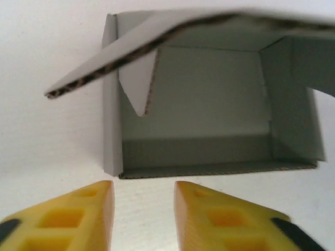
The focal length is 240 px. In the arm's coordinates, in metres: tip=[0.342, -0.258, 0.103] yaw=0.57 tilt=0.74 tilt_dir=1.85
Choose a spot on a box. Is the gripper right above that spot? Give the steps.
Box: at (195, 109)
Spot straight below the gripper: (120, 180)
Gap right in the image ≈ 0.061 m
Gap up in the image ≈ 0.052 m
Image right, in the arm's axes = (cos(yaw), sin(yaw)) = (cos(0.57), sin(0.57)) = (0.842, 0.540)
Image up, in the arm's axes = (-sin(yaw), cos(yaw)) = (-0.540, 0.842)
Move = gap right × image right + gap up × image up = 0.061 × (0.842, 0.540) + 0.052 × (-0.540, 0.842) = (0.023, 0.077) m
New position = tip + move = (0.342, -0.258) + (0.023, 0.077) = (0.365, -0.181) m
Distance to move = √(0.023² + 0.077²) = 0.080 m
Lined up (within 0.02 m)? 0.080 ≥ 0.02, so no
